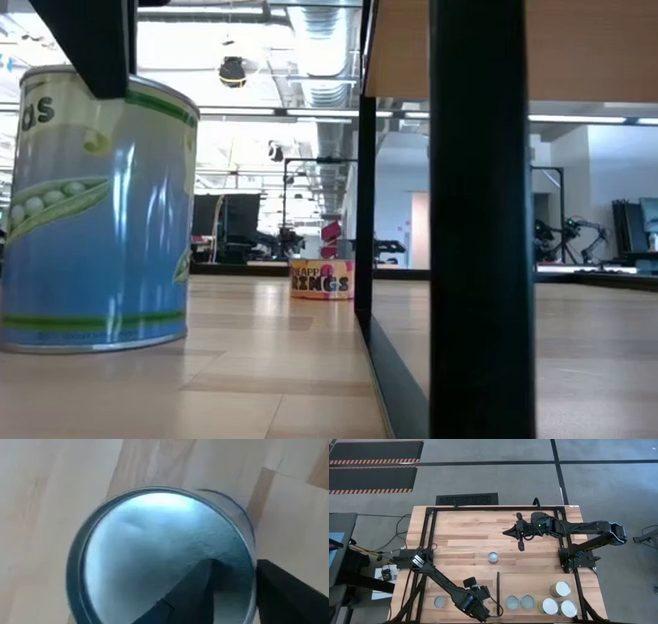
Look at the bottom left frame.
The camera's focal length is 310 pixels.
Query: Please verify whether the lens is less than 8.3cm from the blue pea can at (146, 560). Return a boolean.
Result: false
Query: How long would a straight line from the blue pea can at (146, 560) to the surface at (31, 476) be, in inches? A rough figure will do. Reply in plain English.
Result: The vector from the blue pea can at (146, 560) to the surface at (31, 476) has a length of 6in.
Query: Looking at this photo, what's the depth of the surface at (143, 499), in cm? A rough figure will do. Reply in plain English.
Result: Seen from the camera, the surface at (143, 499) lies at a depth of 11cm.
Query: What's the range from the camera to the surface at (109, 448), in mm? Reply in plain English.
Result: The distance from the camera to the surface at (109, 448) is 204mm.
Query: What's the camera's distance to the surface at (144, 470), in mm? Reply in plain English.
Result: The distance between the lens and the surface at (144, 470) is 200mm.
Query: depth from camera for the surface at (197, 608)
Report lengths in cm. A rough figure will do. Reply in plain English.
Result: In camera coordinates, the surface at (197, 608) has a depth of 7cm.
